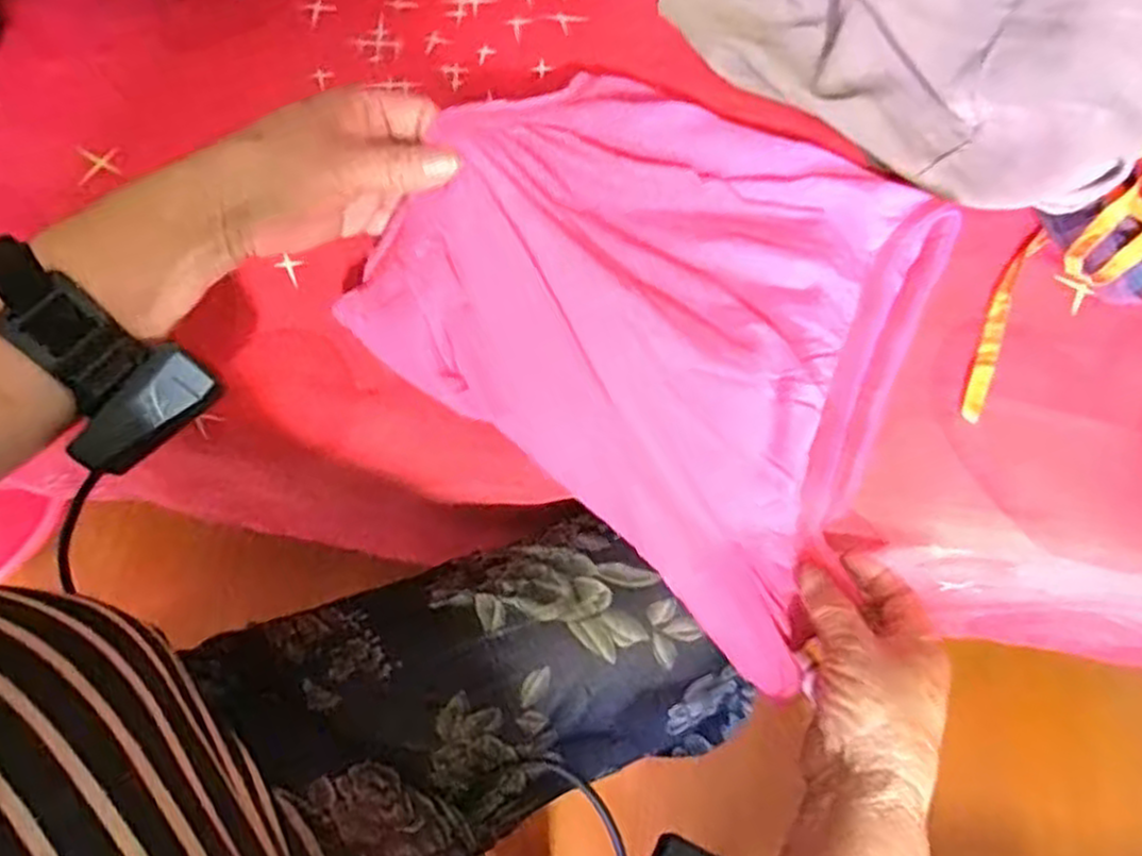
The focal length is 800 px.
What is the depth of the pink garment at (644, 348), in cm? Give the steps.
Edge pixels: (364, 266), (873, 443)
Physical size ≈ 29.4 cm
Size in pixels = √((873 − 364)² + (443 − 266)²) = 539 px
Distance = focal length × physical size ÷ size in pixels = 800 × 29.4 ÷ 539 = 43.6 cm
